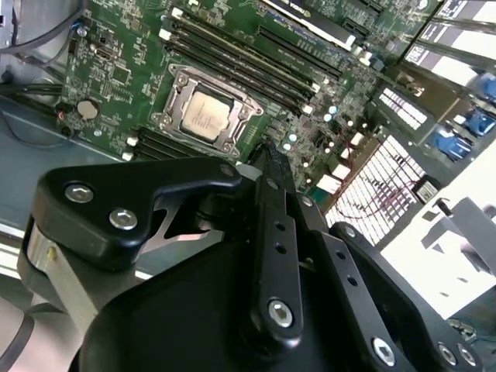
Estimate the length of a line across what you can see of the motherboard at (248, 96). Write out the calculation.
Real size ≈ 31.9 cm
Endpoints: (62, 96), (370, 96)
Apparent size = 370 − 62 = 308 px
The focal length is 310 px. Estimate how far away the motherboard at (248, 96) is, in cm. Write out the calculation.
Distance = focal length × real size ÷ apparent size = 310 × 31.9 ÷ 308 = 32.1 cm
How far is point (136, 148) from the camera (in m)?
0.338
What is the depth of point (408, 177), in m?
0.244
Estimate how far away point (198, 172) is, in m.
0.107
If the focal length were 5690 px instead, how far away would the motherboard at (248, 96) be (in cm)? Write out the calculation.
Distance = focal length × real size ÷ apparent size = 5690 × 31.9 ÷ 308 = 589.3 cm
